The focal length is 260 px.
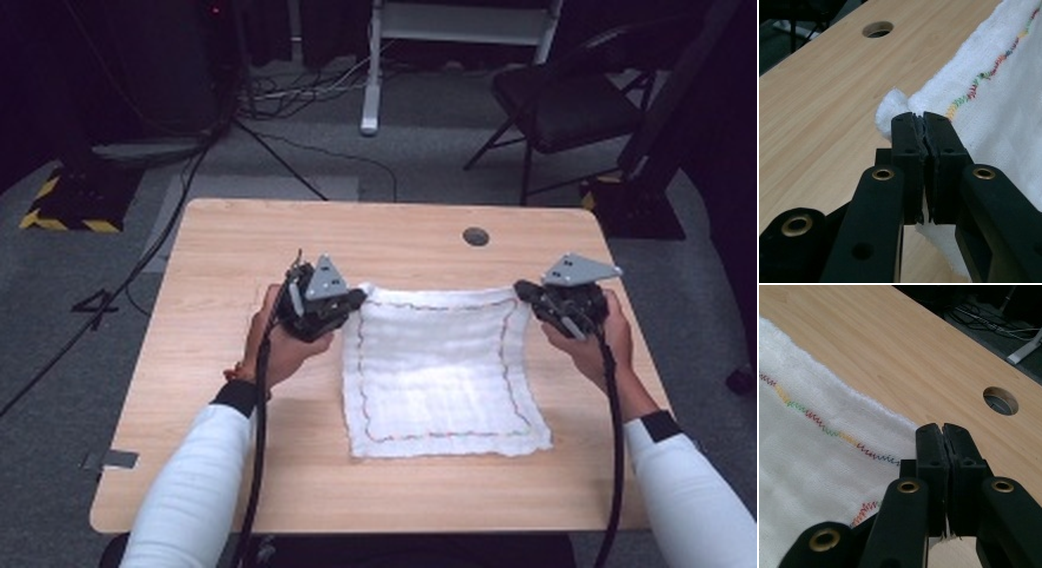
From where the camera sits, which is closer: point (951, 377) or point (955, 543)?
point (955, 543)

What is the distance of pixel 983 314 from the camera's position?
1.911 metres

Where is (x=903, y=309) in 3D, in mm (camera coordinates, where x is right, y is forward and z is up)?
(5, 406, 186)

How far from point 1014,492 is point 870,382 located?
0.247m

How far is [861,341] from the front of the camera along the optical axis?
33.6cm

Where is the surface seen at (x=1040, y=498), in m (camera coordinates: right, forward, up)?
(0.139, 0.244, -0.072)

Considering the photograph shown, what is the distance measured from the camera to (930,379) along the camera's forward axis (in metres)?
0.318

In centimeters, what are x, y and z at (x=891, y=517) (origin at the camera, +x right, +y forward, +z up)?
(-0.2, 5.7, -2.0)

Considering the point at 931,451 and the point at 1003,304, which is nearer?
the point at 931,451

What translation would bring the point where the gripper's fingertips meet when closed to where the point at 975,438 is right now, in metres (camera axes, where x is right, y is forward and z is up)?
(0.065, 0.163, -0.007)

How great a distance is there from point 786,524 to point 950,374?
0.832ft

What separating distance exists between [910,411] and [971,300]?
81.40 inches

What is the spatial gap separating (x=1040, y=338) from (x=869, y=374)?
178.6 cm

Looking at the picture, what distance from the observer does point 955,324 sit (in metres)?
1.726

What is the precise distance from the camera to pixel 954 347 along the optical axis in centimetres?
37.3

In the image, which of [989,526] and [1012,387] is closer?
[989,526]

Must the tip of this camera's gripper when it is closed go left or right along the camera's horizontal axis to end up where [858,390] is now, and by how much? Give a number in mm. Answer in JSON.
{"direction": "left", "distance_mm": 62}

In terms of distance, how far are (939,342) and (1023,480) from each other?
225 mm

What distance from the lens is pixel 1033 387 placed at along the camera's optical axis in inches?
13.94

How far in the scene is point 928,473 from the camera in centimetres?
7.6

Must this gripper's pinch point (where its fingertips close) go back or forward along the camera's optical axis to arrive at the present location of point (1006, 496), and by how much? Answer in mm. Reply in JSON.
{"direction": "back", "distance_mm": 48}

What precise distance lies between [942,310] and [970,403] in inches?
66.13

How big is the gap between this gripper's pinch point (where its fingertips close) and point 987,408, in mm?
219

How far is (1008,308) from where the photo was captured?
192.2 centimetres

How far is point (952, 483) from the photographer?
3.09 inches

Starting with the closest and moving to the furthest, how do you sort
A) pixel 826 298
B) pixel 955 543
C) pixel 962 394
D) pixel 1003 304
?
pixel 955 543 < pixel 962 394 < pixel 826 298 < pixel 1003 304

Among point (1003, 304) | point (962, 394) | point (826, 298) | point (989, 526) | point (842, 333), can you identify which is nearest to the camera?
point (989, 526)
